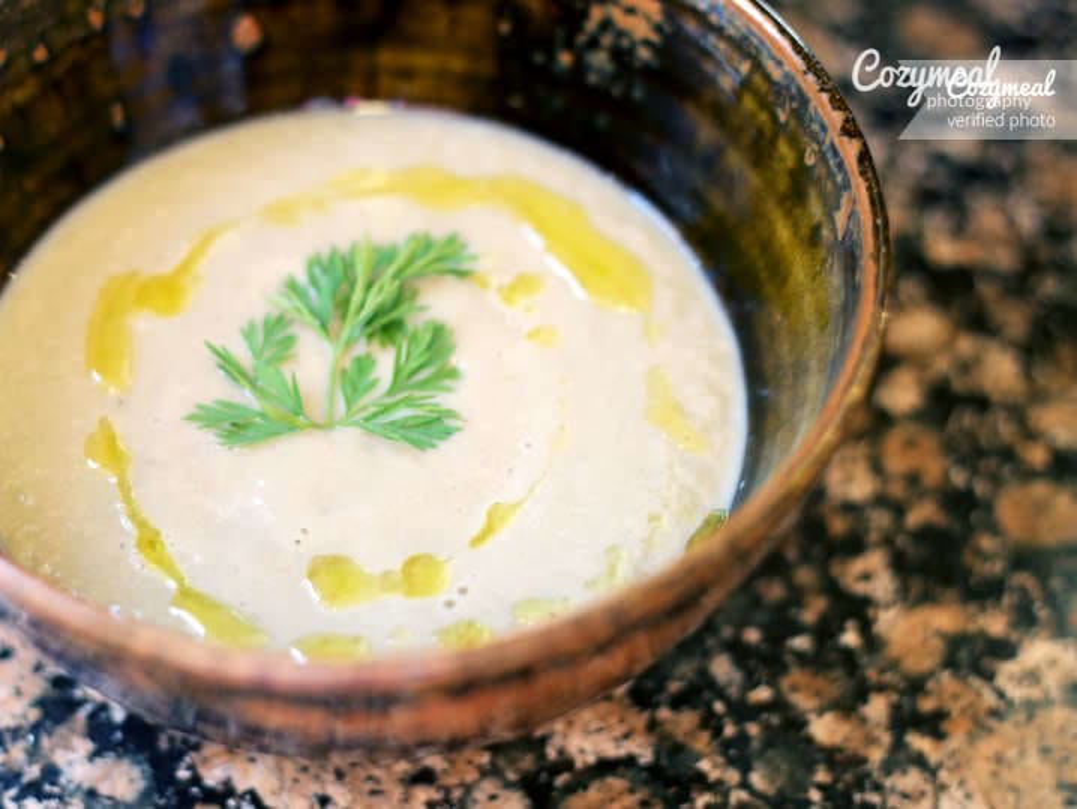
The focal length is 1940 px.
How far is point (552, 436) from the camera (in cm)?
29.9
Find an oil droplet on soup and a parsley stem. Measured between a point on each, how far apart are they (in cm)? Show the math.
Oil droplet on soup: pixel (375, 586), depth ≈ 28.0 cm
Parsley stem: pixel (333, 384), depth ≈ 30.1 cm
Difference across the image ≈ 3.0 cm
Depth difference = 30.1 - 28.0 = 2.1 cm
Straight-line distance = √(difference across the image² + depth difference²) = √(3.0² + 2.1²) = 3.7 cm
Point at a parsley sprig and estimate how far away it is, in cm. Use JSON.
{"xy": [351, 332], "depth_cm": 30.6}
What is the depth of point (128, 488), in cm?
29.0
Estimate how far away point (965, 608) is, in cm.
30.1
